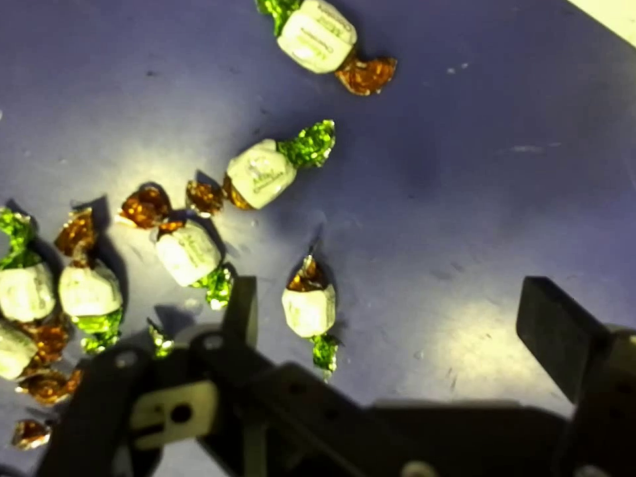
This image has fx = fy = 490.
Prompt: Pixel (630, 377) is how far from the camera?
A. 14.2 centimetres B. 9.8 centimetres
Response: B.

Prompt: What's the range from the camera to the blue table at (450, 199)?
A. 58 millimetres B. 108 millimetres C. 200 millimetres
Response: C.

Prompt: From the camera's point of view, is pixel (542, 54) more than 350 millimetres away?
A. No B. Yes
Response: A.

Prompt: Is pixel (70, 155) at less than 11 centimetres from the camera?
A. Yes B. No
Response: B.

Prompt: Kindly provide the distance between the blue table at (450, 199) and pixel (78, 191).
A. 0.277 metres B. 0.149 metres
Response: B.

